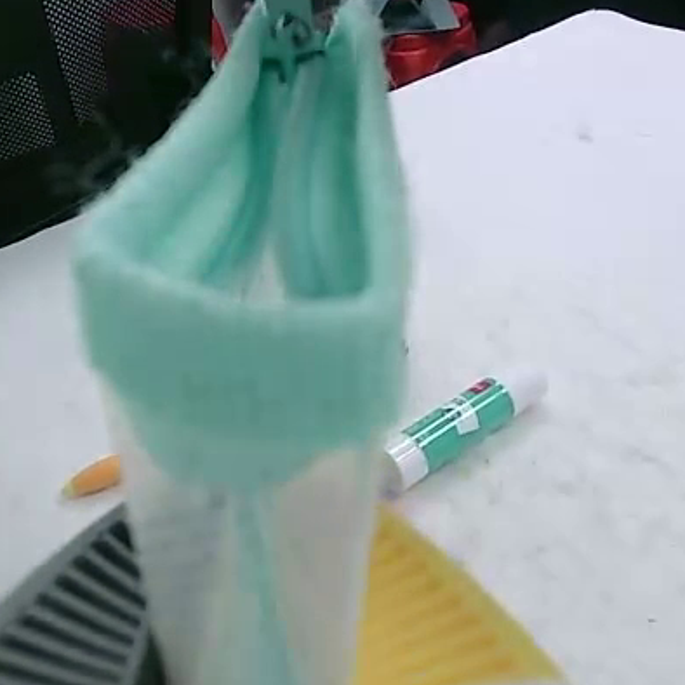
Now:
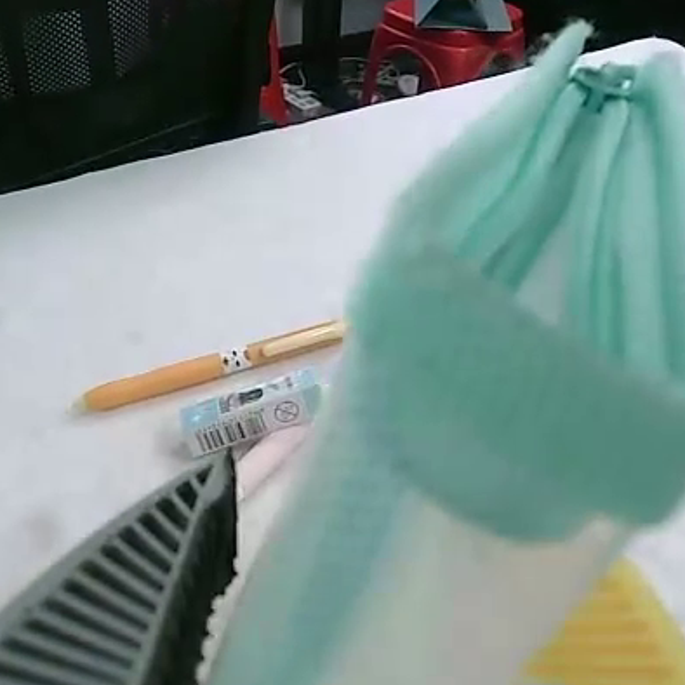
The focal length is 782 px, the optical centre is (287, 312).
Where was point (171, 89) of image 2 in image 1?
[133, 135]
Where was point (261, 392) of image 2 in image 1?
hidden
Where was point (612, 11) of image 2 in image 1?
out of view
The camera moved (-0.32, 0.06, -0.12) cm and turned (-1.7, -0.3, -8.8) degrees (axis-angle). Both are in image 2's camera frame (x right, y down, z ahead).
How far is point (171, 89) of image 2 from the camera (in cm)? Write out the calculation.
Same point in image 1: (133, 135)
Lens distortion: small
Without the rotation = (133, 135) rotated by (1.7, 0.3, 8.8) degrees = (167, 89)
Shift in x = 167 − 171 = -4 px, too small to triangulate
Depth by eye ≈ 65.8 cm
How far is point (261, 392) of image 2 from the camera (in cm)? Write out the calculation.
Same point in image 1: hidden, so can't triangulate
Depth by eye ≈ 31.5 cm
